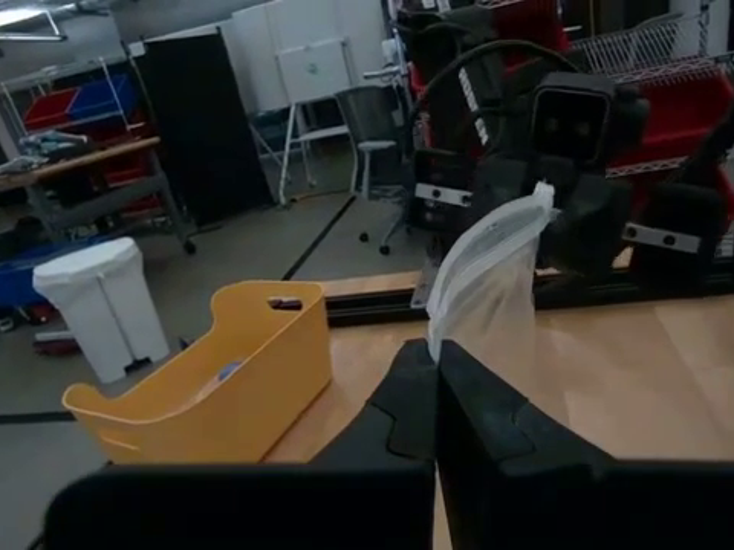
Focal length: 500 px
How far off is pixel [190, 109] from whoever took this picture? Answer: About 433 cm
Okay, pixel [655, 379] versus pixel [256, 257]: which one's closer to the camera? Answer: Pixel [655, 379]
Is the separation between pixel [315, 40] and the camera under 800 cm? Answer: Yes
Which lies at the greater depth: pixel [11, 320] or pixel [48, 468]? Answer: Pixel [11, 320]
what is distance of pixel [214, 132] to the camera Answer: About 446 cm
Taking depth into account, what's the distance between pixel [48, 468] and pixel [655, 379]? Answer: About 217 cm
